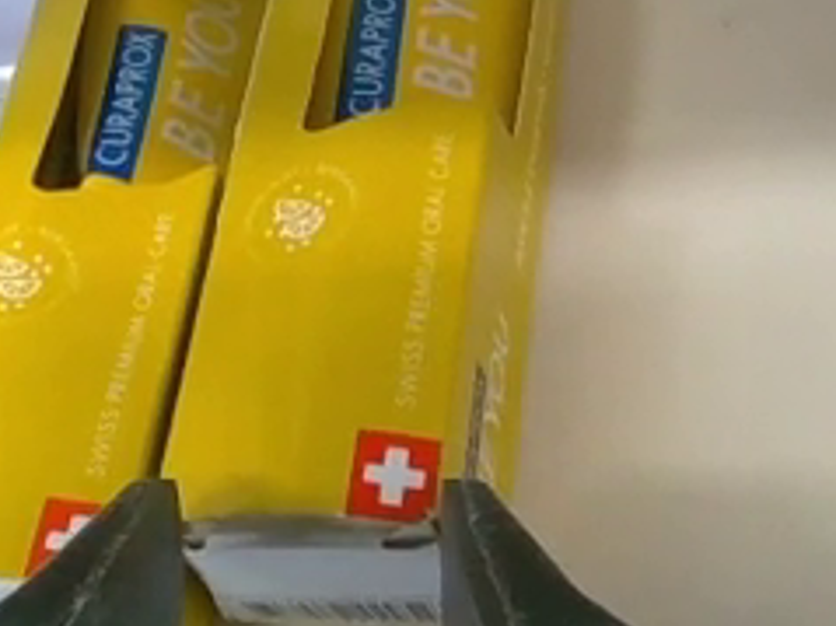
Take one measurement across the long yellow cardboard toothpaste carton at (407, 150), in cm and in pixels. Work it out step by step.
Physical size ≈ 4.5 cm
Edge pixels: (240, 132), (542, 165)
Size in pixels = sqrt((542 - 240)^2 + (165 - 132)^2) = 304 px
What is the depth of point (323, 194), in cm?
17.7
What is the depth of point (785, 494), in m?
0.17
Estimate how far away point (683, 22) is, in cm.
22.4
